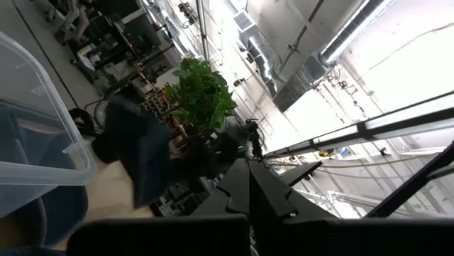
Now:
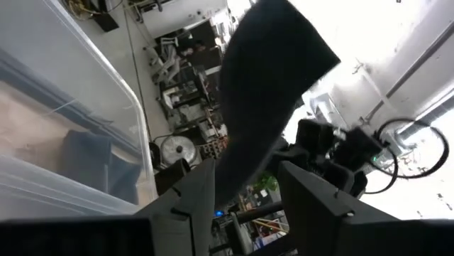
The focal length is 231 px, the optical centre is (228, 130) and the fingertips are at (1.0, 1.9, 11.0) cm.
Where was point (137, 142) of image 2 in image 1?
[49, 107]
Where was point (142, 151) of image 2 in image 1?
[60, 117]
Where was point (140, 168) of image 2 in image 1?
[66, 137]
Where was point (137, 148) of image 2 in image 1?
[53, 115]
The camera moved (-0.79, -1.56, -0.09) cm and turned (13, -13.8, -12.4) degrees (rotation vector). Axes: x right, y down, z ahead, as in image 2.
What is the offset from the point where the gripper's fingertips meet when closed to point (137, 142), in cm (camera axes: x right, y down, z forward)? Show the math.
In image 1: (49, 107)
Lens distortion: small, but the parallax is too slight for a reliable depth
Depth by eye ≈ 32.7 cm
Right of the camera ≈ -13.1 cm
Down from the camera ≈ 1.7 cm
Offset = (right, down, depth) - fingertips = (-13.1, 1.7, 32.7) - (1.0, 1.9, 11.0) = (-14.1, -0.2, 21.7) cm
Between the fingers? no
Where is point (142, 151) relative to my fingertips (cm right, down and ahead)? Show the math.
In image 1: (60, 117)
Lens distortion: small, but the parallax is too slight for a reliable depth
Depth by eye ≈ 31.4 cm
Right of the camera = (x - centre x) × depth / focal length = (142 - 228) × 31.4 / 231 = -11.7 cm
Down from the camera = (y - centre y) × depth / focal length = (151 - 130) × 31.4 / 231 = 2.9 cm
Offset = (right, down, depth) - fingertips = (-11.7, 2.9, 31.4) - (1.0, 1.9, 11.0) = (-12.7, 1.0, 20.4) cm
Between the fingers? no
